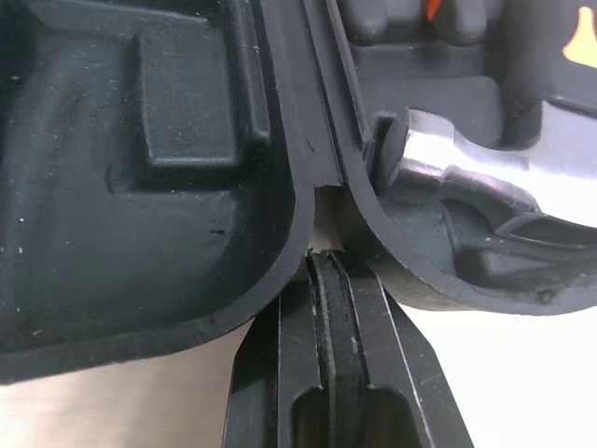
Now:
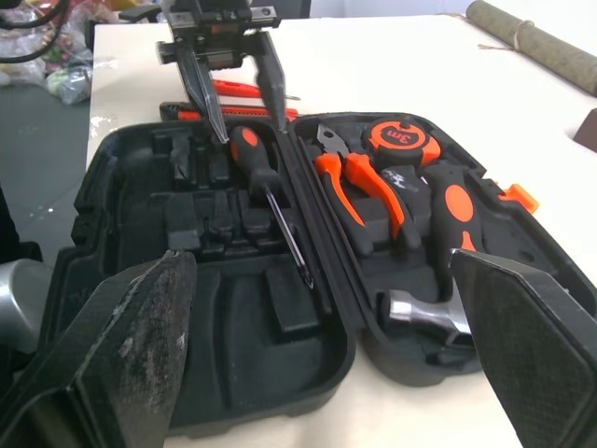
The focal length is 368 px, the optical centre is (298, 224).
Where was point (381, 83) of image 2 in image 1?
out of view
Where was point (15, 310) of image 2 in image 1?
out of view
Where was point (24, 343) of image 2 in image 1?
out of view
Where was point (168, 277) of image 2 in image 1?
on the gripper
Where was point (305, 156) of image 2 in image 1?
out of view
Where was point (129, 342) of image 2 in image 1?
on the gripper
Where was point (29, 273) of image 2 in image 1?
out of view
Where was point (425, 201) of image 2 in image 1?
out of view
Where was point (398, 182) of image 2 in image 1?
out of view
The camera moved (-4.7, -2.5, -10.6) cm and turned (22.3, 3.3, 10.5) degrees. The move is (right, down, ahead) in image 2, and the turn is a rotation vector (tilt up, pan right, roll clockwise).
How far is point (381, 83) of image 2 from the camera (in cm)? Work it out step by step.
Match in image 1: out of view, so can't triangulate
Depth ≈ 48.0 cm
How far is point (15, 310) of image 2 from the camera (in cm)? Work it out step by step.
Match in image 1: out of view, so can't triangulate
Depth ≈ 31.7 cm
